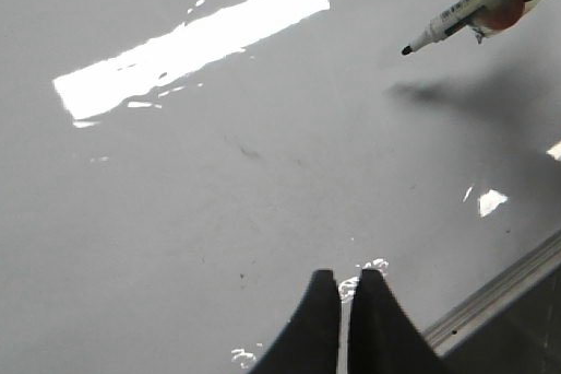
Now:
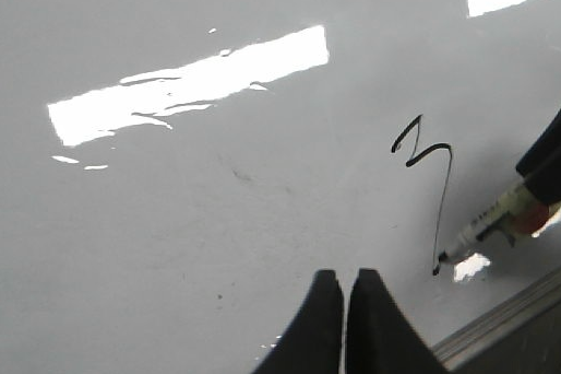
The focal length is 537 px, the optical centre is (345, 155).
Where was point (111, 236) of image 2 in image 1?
[125, 228]
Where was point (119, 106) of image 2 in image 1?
[114, 93]
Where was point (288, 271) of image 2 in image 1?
[308, 244]
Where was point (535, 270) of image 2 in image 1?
[560, 216]
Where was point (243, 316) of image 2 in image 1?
[267, 293]
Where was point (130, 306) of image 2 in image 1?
[153, 295]
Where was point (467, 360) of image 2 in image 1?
[495, 314]
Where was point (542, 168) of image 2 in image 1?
moved
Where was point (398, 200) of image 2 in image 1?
[414, 159]
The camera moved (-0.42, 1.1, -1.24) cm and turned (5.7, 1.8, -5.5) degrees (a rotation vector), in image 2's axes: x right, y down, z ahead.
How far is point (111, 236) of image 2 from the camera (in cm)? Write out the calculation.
In image 1: (125, 228)
Lens distortion: small
Corrected for the turn = (125, 228) rotated by (-5.7, -1.8, 5.5) degrees = (92, 262)
Parallax in y = 262 − 236 = 26 px
Pixels from centre = 262 − 155 = 107 px
Depth = (focal length × move down − pixels from centre × move ahead) / parallax = (537 × 1.1 − 107 × (-1.24)) / 26 = (590.7 − (-132.68)) / 26 = 723.38 / 26 = 27.8 cm
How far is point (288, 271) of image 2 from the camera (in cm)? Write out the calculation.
In image 1: (308, 244)
Lens distortion: small
Corrected for the turn = (308, 244) rotated by (-5.7, -1.8, 5.5) degrees = (279, 295)
Parallax in y = 295 − 271 = 24 px
Pixels from centre = 295 − 155 = 140 px
Depth = (focal length × move down − pixels from centre × move ahead) / parallax = (537 × 1.1 − 140 × (-1.24)) / 24 = (590.7 − (-173.6)) / 24 = 764.3 / 24 = 31.8 cm
